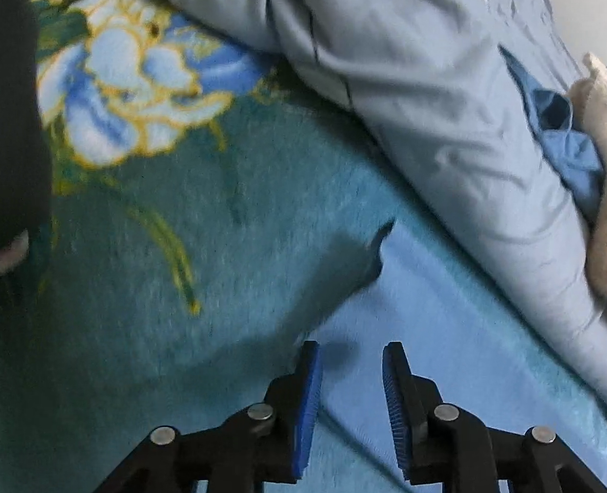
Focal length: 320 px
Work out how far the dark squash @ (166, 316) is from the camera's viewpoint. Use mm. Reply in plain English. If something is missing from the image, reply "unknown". unknown
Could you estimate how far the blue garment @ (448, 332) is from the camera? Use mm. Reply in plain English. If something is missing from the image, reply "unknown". The picture puts the blue garment @ (448, 332) at a depth of 176 mm.
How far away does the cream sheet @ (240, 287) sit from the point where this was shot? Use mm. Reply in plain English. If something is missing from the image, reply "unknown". unknown
